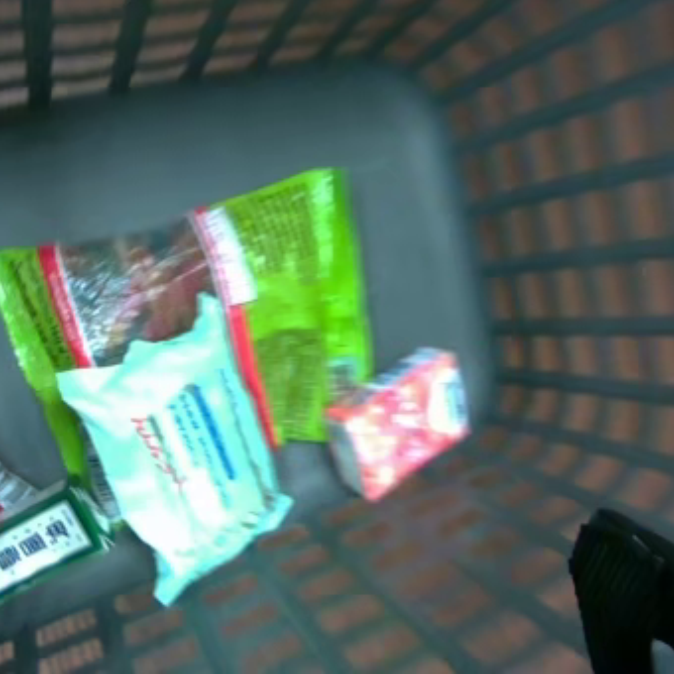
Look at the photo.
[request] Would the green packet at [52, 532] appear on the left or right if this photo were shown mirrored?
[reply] right
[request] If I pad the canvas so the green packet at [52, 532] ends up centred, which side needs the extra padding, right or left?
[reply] left
